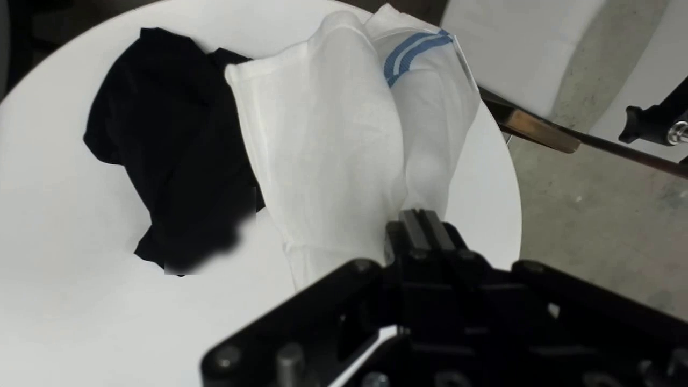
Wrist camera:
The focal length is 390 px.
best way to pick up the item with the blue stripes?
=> Pinch an edge and lift gently
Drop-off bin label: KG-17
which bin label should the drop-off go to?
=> It should go to bin KG-17.
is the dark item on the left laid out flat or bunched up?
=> It's bunched up and wrinkled.
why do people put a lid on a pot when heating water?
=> It keeps the heat in so the water boils sooner.
I'm wondering how far the crumpled black cloth @ x=172, y=134 is from the round white bench @ x=65, y=301. Give it in centimetres. Use a full sentence.
=> Measured in 3D, the distance from the round white bench @ x=65, y=301 to the crumpled black cloth @ x=172, y=134 is 32.4 cm.
Tell me the distance between the camera and the crumpled black cloth @ x=172, y=134. Give it in centimetres. Use a full sentence.
=> The distance from the camera to the crumpled black cloth @ x=172, y=134 is 47.6 cm.
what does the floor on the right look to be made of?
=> Concrete, by the look of it
